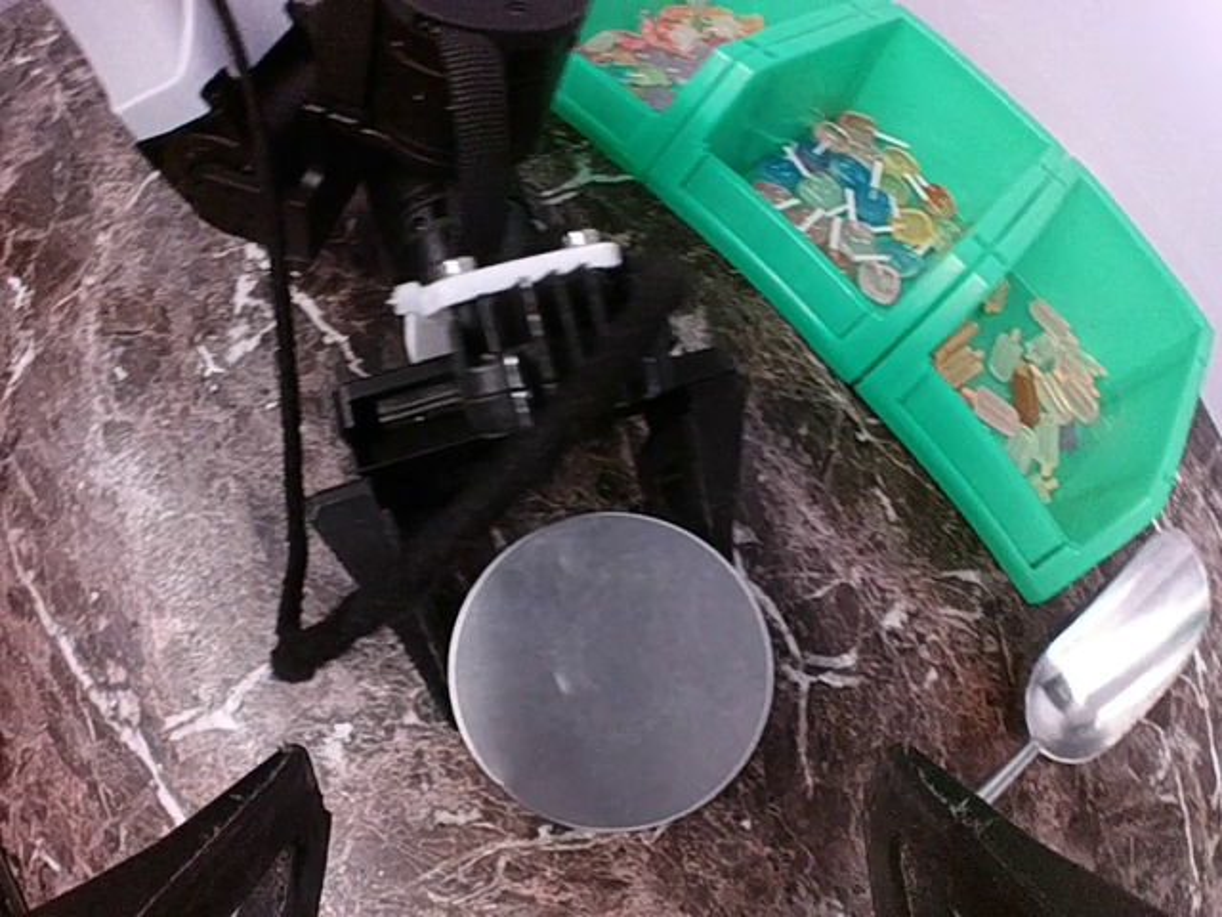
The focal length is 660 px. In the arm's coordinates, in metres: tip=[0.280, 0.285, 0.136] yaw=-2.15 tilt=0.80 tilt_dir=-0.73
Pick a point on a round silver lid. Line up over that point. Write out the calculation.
Round silver lid: pixel (613, 677)
Going straight down, the gripper lands at: (559, 754)
Error right in the image ≈ 0.013 m
Error up in the image ≈ 0.020 m
Image right, in the arm's axes = (cos(yaw), sin(yaw)) = (cos(-2.15), sin(-2.15)) = (-0.547, -0.837)
Image up, in the arm's axes = (-sin(yaw), cos(yaw)) = (0.837, -0.547)
Move = error right * image right + error up * image up = 0.013 * (-0.547, -0.837) + 0.020 * (0.837, -0.547) = (0.010, -0.022) m
New position = tip + move = (0.280, 0.285) + (0.010, -0.022) = (0.290, 0.263) m
Distance to move = sqrt(0.010^2 + (-0.022)^2) = 0.024 m
Lined up already (within 0.02 m)? 0.024 >= 0.02, so no
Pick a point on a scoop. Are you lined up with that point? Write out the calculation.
Scoop: pixel (1100, 677)
Going straight down, the gripper lands at: (559, 754)
Error right in the image ≈ 0.225 m
Error up in the image ≈ 0.001 m
Image right, in the arm's axes = (cos(yaw), sin(yaw)) = (cos(-2.15), sin(-2.15)) = (-0.547, -0.837)
Image up, in the arm's axes = (-sin(yaw), cos(yaw)) = (0.837, -0.547)
Move = error right * image right + error up * image up = 0.225 * (-0.547, -0.837) + 0.001 * (0.837, -0.547) = (-0.122, -0.189) m
New position = tip + move = (0.280, 0.285) + (-0.122, -0.189) = (0.158, 0.096) m
Distance to move = sqrt((-0.122)^2 + (-0.189)^2) = 0.225 m
Lined up (within 0.02 m)? 0.225 >= 0.02, so no
